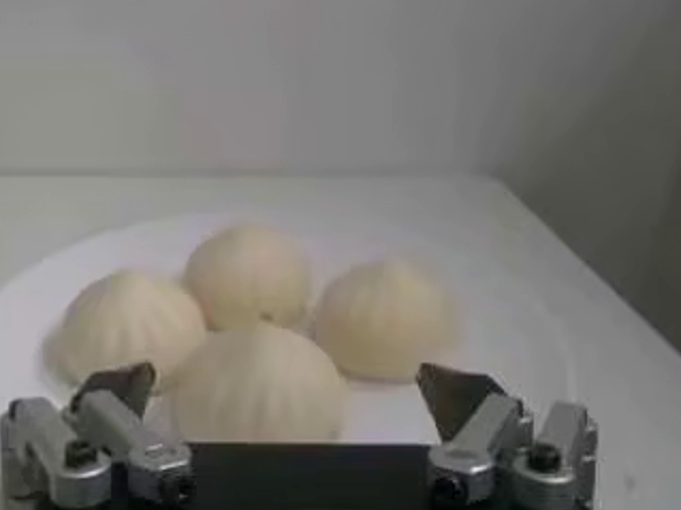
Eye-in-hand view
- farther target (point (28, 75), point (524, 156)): Point (524, 156)
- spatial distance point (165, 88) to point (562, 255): 0.372 metres
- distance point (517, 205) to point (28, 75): 0.468 metres
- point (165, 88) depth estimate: 0.625 metres
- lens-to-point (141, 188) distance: 0.640 metres
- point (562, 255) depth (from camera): 0.583 metres
